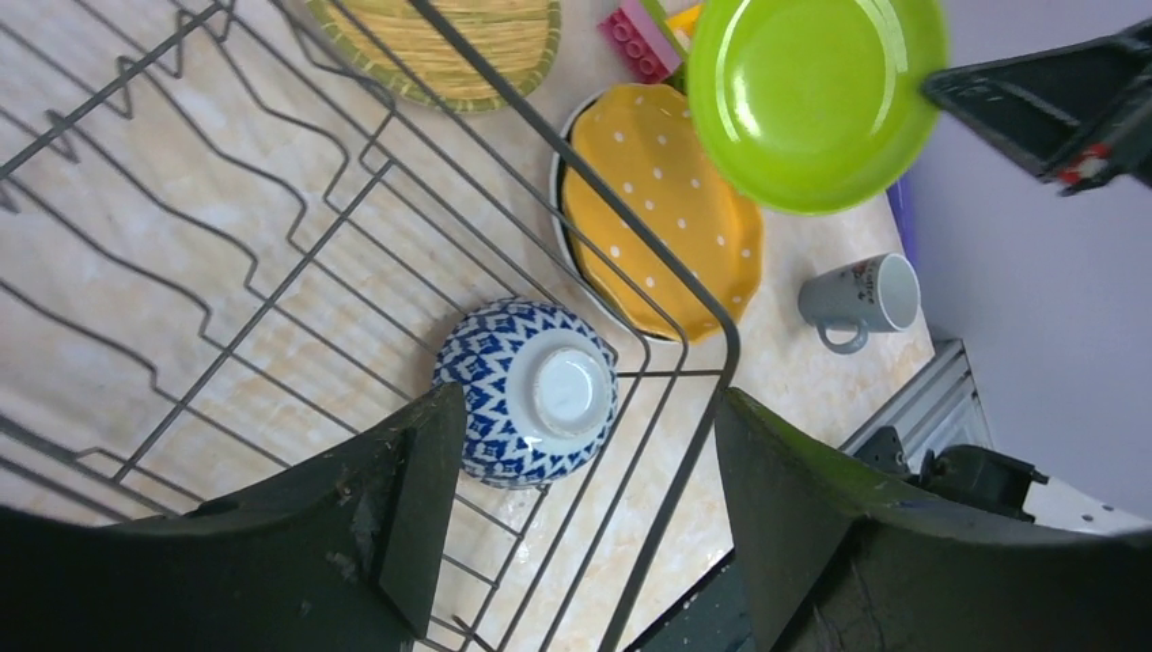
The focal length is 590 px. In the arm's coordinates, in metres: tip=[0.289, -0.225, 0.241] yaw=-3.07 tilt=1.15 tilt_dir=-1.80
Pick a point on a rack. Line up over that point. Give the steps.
Rack: at (265, 220)
Going straight down, the gripper lands at: (366, 422)
Gap right in the image ≈ -0.062 m
Gap up in the image ≈ 0.106 m
Image right, in the arm's axes = (cos(yaw), sin(yaw)) = (cos(-3.07), sin(-3.07)) = (-0.997, -0.072)
Image up, in the arm's axes = (-sin(yaw), cos(yaw)) = (0.072, -0.997)
Move = gap right * image right + gap up * image up = -0.062 * (-0.997, -0.072) + 0.106 * (0.072, -0.997) = (0.069, -0.101) m
Target = tip + move = (0.289, -0.225) + (0.069, -0.101) = (0.358, -0.326) m
Length of the move = sqrt(0.069^2 + (-0.101)^2) = 0.122 m
Already lined up (within 0.02 m)? 0.122 >= 0.02, so no
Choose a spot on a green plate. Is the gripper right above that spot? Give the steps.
Green plate: at (814, 116)
Going straight down, the gripper lands at: (366, 422)
Gap right in the image ≈ 0.192 m
Gap up in the image ≈ 0.173 m
Image right, in the arm's axes = (cos(yaw), sin(yaw)) = (cos(-3.07), sin(-3.07)) = (-0.997, -0.072)
Image up, in the arm's axes = (-sin(yaw), cos(yaw)) = (0.072, -0.997)
Move = gap right * image right + gap up * image up = 0.192 * (-0.997, -0.072) + 0.173 * (0.072, -0.997) = (-0.179, -0.186) m
Target = tip + move = (0.289, -0.225) + (-0.179, -0.186) = (0.110, -0.411) m
Length of the move = sqrt((-0.179)^2 + (-0.186)^2) = 0.258 m
Lined up (within 0.02 m)? 0.258 >= 0.02, so no
